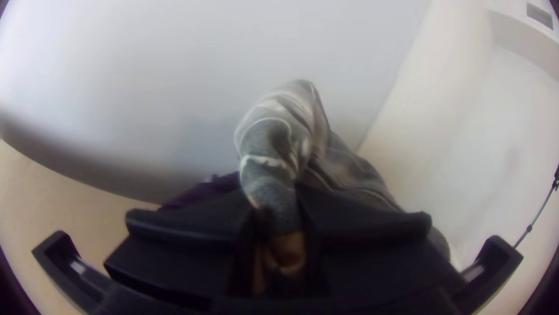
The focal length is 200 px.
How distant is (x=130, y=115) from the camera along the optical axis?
0.369m

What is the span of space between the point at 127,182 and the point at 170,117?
25.9cm

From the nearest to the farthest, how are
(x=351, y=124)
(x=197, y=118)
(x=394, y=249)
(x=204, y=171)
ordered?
(x=394, y=249) → (x=197, y=118) → (x=204, y=171) → (x=351, y=124)

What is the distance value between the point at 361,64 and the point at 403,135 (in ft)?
0.953

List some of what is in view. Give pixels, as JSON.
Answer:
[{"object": "shirt", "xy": [273, 137]}]

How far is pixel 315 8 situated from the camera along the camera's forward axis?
14.75 inches

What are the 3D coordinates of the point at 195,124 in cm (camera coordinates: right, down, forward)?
(-19.5, -2.1, 43.5)

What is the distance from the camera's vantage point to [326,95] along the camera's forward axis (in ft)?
1.657

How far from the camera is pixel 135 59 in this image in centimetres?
31.6

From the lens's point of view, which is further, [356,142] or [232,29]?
[356,142]

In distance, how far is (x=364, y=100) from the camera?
0.553m

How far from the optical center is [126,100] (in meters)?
0.349

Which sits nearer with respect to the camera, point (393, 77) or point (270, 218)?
point (270, 218)

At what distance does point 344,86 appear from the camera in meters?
0.506

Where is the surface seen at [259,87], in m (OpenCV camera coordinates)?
(-0.046, -0.105, 0.441)

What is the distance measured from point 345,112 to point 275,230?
527mm

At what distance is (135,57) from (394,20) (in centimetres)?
66.2

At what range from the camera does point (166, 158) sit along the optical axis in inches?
17.67
